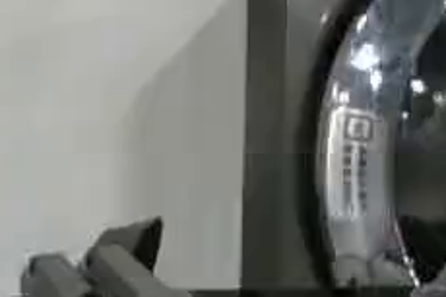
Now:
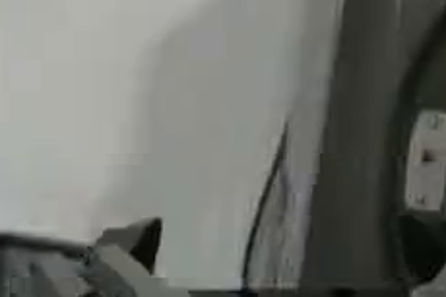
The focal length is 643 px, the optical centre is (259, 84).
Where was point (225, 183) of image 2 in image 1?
[216, 224]
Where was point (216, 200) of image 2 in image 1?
[209, 242]
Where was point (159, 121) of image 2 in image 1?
[147, 174]
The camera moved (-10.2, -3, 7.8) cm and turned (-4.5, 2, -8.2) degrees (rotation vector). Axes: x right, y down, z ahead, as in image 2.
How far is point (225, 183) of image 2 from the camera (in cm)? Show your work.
Same point in image 1: (216, 224)
Lens distortion: small
Without the rotation = (216, 224) rotated by (4.5, -2, 8.2) degrees = (178, 163)
Parallax in x = 178 - 225 = -47 px
Pixels from centre = 178 - 259 = -81 px
Depth = (focal length * move right - pixels from centre * move ahead) / parallax = (643 * (-10.2) - (-81) * 7.8) / (-47) = (-6558.6 - (-631.8)) / (-47) = -5926.8 / (-47) = 126.1 cm
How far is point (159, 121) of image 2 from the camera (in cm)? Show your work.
Same point in image 1: (147, 174)
Lens distortion: small
Without the rotation = (147, 174) rotated by (4.5, -2, 8.2) degrees = (117, 105)
Parallax in x = 117 - 159 = -42 px
Pixels from centre = 117 - 259 = -142 px
Depth = (focal length * move right - pixels from centre * move ahead) / parallax = (643 * (-10.2) - (-142) * 7.8) / (-42) = (-6558.6 - (-1107.6)) / (-42) = -5451 / (-42) = 129.8 cm
